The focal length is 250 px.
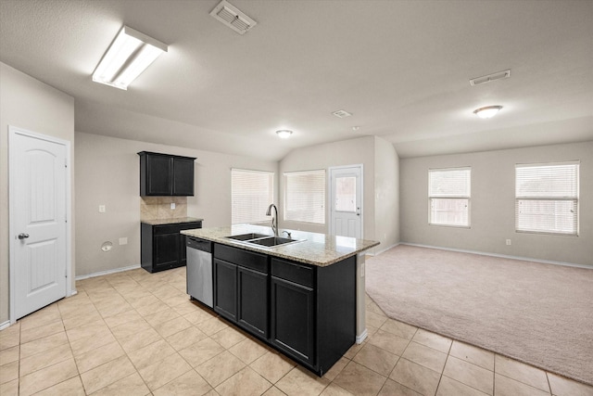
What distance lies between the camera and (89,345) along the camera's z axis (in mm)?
2311

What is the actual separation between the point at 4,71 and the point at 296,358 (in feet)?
12.9

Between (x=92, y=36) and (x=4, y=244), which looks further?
(x=4, y=244)

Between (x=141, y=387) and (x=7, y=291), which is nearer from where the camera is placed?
(x=141, y=387)

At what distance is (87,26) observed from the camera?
1.92 m

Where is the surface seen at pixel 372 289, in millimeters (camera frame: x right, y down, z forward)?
(1122, 1347, 3686)

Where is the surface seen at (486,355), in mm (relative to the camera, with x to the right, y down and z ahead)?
(1661, 1374, 2189)

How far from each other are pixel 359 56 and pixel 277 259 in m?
2.01

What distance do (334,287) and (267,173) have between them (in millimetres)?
5486

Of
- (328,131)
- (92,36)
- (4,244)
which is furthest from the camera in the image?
(328,131)

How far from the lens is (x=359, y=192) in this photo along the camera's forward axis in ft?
18.5

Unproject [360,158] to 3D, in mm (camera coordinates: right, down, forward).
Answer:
(1440, -891, 5613)

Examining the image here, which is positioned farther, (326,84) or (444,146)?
(444,146)

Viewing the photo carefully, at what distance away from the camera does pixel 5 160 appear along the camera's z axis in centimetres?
260

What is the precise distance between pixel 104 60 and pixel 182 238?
10.4ft

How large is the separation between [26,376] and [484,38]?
449cm

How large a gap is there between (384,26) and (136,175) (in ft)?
15.5

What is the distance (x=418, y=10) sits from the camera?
1.77 metres

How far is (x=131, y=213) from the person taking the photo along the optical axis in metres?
4.67

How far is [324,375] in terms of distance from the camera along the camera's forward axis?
194 centimetres

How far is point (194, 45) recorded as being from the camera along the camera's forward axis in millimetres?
2176

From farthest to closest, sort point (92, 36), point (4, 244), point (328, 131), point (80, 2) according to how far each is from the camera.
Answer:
1. point (328, 131)
2. point (4, 244)
3. point (92, 36)
4. point (80, 2)

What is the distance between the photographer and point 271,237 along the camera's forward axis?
2.93 meters
